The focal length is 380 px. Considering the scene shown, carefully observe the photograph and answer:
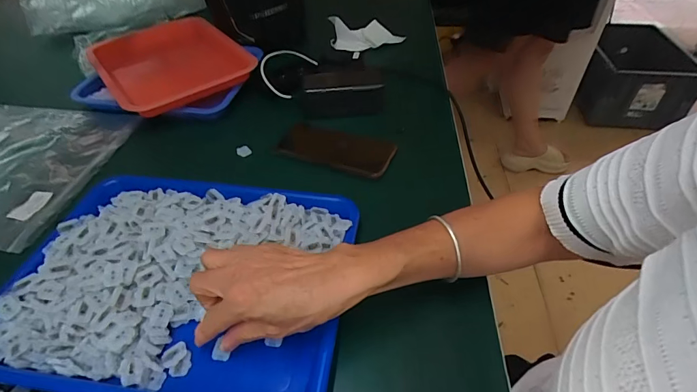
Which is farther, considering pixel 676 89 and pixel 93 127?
pixel 676 89

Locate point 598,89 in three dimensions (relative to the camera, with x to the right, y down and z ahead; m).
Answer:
(1.052, -0.449, 1.616)

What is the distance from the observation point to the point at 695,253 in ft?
0.670

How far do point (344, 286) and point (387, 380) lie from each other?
99 mm

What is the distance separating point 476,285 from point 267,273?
7.75 inches

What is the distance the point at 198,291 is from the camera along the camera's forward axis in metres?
0.319

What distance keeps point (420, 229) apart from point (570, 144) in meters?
1.746

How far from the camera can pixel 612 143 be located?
1.686 m

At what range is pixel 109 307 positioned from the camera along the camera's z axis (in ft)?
1.142

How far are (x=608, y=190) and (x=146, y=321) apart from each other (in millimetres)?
398

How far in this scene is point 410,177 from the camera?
601 millimetres

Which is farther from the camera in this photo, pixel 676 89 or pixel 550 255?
pixel 676 89

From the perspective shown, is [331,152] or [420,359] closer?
[420,359]

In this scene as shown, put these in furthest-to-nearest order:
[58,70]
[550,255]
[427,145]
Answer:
[58,70] → [427,145] → [550,255]

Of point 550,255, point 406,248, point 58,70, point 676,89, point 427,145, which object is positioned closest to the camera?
point 406,248

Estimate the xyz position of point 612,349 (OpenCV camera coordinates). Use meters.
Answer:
(0.151, 0.088, 0.220)

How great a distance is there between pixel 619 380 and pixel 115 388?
0.355m

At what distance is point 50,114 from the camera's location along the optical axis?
632 mm

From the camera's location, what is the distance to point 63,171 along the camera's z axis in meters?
0.535

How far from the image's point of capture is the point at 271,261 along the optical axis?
319 mm

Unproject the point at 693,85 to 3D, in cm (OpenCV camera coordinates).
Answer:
(139.8, -45.0, 155.7)

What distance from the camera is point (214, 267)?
1.071ft

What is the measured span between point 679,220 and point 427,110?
0.421 m
